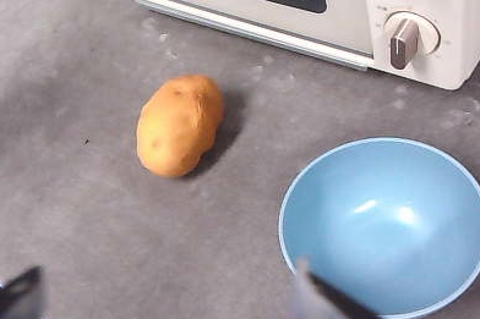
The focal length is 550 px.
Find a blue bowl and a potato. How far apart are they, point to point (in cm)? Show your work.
Blue bowl: at (386, 215), depth ~ 38.9 cm
Potato: at (181, 115), depth ~ 44.3 cm
Gap across the image ~ 16.2 cm
Depth gap = 44.3 - 38.9 = 5.4 cm
Straight-line distance = sqrt(gap across the image**2 + depth gap**2) = sqrt(16.2**2 + 5.4**2) = 17.1 cm
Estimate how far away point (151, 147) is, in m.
0.448
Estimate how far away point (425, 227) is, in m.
0.372
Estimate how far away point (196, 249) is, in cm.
43.8
